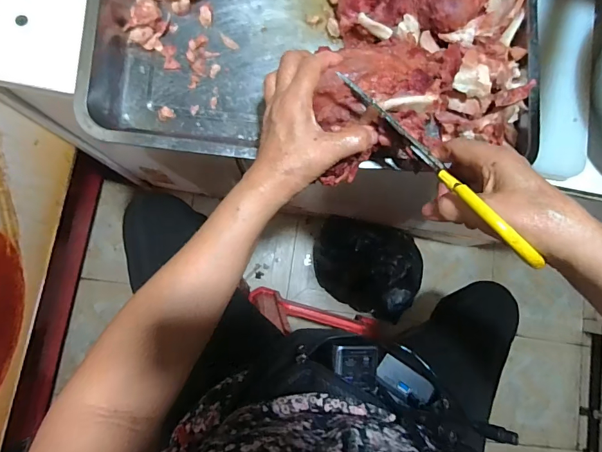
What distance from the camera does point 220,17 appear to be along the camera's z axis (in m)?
0.47

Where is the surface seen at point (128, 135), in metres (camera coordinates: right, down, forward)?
(-0.171, -0.090, 0.396)

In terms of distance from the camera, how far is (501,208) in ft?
0.89

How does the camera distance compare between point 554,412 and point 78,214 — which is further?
point 554,412

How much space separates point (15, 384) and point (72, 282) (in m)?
0.35

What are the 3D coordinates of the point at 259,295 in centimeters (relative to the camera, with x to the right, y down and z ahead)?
(-11.0, 18.8, 105.0)

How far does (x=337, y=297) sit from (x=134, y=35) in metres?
0.80

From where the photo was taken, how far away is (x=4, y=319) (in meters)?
0.64

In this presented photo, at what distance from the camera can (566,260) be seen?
26.0 centimetres

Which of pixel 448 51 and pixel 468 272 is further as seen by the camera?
pixel 468 272

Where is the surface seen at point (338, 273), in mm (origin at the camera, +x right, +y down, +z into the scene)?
(102, 128, 1028)

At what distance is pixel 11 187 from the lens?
0.60 meters

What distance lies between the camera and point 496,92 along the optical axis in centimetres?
42.5

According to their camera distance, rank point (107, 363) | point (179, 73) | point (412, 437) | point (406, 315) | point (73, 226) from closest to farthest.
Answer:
point (107, 363) < point (412, 437) < point (179, 73) < point (73, 226) < point (406, 315)

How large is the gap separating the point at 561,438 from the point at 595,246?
1298 mm

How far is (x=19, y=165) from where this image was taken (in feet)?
1.99

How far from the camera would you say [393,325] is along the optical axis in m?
1.07

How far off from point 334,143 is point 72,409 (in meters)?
0.28

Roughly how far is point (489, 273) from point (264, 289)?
693 mm

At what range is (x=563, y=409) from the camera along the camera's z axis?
3.846 ft

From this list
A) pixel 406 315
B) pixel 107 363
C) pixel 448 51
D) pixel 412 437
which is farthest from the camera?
pixel 406 315

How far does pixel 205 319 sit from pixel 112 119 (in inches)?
9.58

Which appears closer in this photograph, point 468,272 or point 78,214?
point 78,214
